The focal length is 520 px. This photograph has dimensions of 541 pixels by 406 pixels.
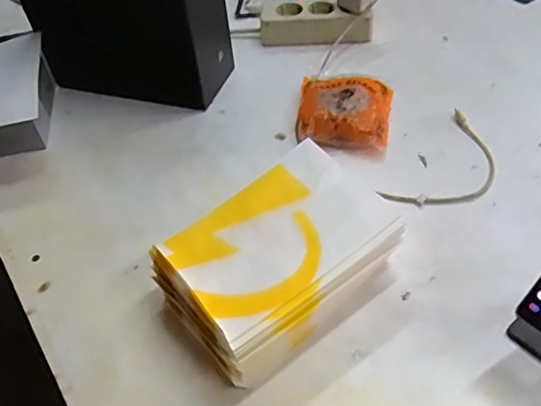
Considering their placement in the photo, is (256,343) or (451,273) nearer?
(256,343)

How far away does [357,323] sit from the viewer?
44.9 centimetres

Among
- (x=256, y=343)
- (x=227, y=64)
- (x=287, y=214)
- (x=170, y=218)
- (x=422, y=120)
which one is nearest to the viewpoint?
(x=256, y=343)

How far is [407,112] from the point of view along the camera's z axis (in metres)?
0.624

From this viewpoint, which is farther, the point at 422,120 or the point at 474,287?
the point at 422,120

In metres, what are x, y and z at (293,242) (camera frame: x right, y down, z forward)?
(0.018, 0.032, 0.418)

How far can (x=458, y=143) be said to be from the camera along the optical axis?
0.582m

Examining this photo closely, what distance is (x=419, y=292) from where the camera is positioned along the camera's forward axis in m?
0.464

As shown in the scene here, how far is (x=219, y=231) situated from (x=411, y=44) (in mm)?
448

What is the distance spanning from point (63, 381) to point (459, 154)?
45.4cm

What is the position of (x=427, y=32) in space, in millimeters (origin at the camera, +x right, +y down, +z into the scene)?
(224, -243, 740)

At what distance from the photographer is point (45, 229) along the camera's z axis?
0.560m

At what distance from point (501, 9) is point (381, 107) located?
312 mm

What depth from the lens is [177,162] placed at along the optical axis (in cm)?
60.0

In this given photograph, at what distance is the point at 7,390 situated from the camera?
4.358 feet

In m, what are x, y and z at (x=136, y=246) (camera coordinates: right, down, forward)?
(-0.136, 0.044, 0.526)

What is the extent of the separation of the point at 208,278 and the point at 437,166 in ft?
0.965

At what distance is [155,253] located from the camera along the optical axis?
1.432 ft

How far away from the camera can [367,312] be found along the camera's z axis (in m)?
0.455

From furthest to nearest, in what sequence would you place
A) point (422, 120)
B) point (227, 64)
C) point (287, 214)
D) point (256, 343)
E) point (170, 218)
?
point (227, 64) → point (422, 120) → point (170, 218) → point (287, 214) → point (256, 343)

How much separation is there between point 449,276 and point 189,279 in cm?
23.5

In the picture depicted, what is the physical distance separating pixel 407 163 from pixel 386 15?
31.1 cm

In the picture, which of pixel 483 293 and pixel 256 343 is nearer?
pixel 256 343
